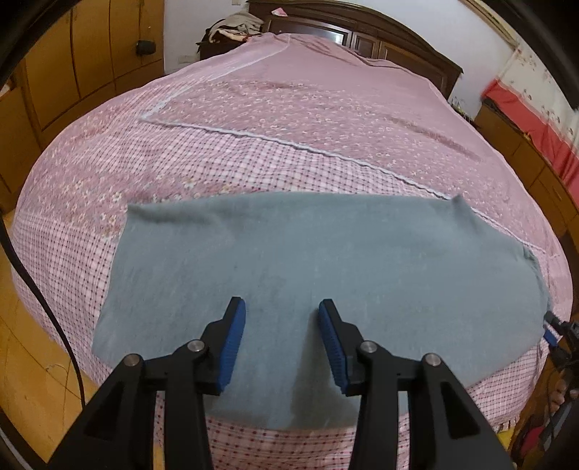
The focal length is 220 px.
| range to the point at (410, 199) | 19.6 cm |
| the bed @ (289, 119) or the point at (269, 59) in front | the bed @ (289, 119) |
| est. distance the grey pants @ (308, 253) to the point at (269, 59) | 83.0 cm |
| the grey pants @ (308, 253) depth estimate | 15.1 cm |
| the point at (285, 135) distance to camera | 22.9 cm |
